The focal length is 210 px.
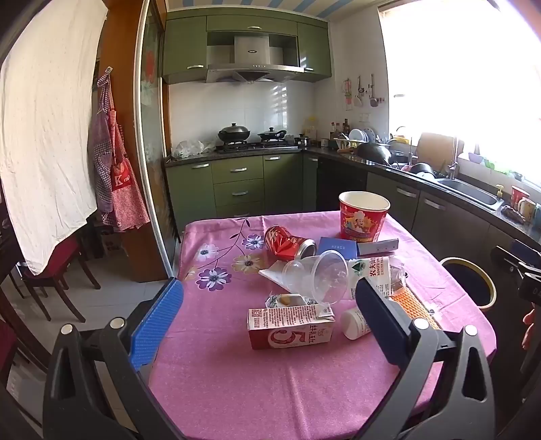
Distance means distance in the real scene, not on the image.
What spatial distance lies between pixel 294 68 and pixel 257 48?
441mm

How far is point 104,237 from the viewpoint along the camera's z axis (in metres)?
1.586

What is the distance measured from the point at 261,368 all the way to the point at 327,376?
8.8cm

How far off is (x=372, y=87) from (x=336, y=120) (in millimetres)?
600

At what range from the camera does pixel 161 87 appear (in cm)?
144.5

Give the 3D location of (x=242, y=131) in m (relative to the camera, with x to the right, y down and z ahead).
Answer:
(-0.247, -0.857, 1.853)

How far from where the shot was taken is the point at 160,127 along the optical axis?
1545 mm

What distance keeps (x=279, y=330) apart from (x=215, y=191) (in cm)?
168.4

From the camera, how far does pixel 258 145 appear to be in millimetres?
1926

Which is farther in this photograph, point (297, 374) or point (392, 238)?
point (392, 238)

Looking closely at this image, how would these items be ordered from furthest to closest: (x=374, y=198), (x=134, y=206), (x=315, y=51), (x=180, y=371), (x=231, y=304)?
(x=315, y=51) → (x=134, y=206) → (x=374, y=198) → (x=231, y=304) → (x=180, y=371)

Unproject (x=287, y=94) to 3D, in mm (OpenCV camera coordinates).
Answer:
(229, -1494, 2121)

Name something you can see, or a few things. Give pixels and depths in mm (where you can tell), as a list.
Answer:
- clear plastic cup (318, 279)
- red-and-white milk carton (291, 327): 234 mm
- dented red can (287, 244): 414 mm
- pink tablecloth (237, 372): 218 mm

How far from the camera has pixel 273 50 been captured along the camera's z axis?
5.965ft

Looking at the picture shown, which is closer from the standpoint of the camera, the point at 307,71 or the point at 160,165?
the point at 160,165

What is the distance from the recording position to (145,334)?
0.064 m

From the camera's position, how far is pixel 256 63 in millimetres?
1518

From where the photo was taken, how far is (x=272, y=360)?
0.773 ft
